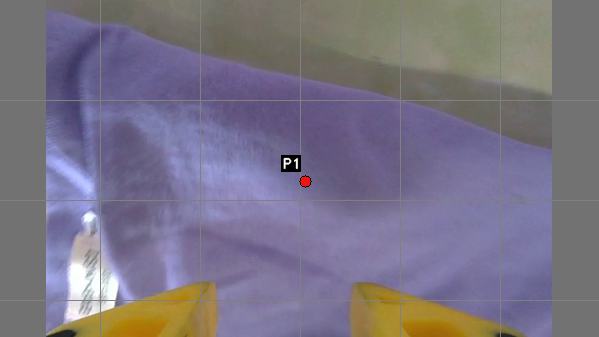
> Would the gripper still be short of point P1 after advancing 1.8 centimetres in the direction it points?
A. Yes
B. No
A. Yes
